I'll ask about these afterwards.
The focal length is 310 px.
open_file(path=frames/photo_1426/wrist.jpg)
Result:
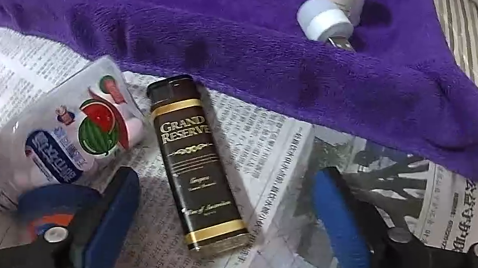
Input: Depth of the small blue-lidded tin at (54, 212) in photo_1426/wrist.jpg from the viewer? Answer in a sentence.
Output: The small blue-lidded tin at (54, 212) in photo_1426/wrist.jpg lies at roughly 9.3cm from the camera.
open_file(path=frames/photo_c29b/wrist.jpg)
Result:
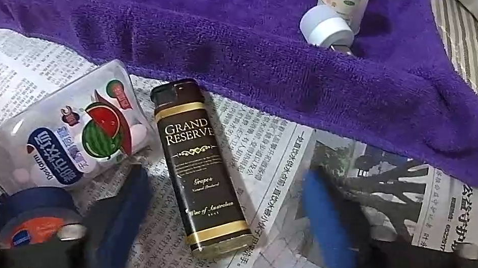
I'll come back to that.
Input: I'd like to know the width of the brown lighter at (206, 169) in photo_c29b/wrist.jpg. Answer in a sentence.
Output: Edge to edge, the brown lighter at (206, 169) in photo_c29b/wrist.jpg spans 2.2cm.
